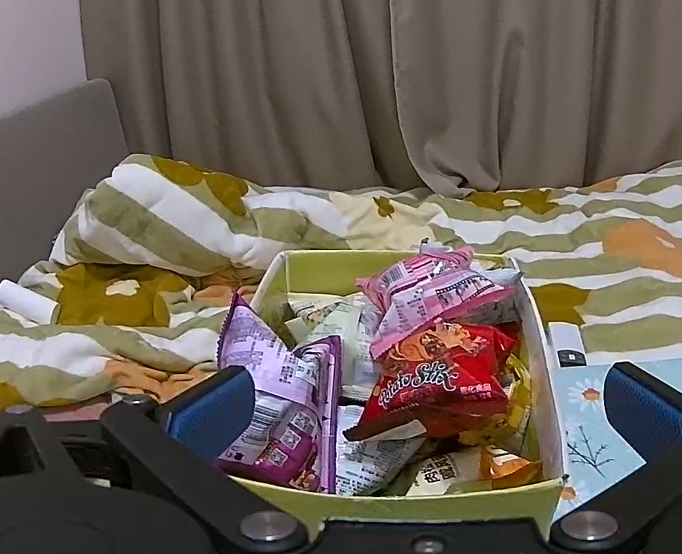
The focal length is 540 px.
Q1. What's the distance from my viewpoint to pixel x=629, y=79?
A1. 1.345 metres

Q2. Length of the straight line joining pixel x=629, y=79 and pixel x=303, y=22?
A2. 0.967 metres

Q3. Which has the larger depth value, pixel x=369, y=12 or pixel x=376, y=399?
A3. pixel x=369, y=12

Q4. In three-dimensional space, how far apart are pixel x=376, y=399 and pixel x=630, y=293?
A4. 0.763 metres

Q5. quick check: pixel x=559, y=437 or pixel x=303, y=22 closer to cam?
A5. pixel x=559, y=437

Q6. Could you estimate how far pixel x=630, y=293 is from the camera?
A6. 0.922 metres

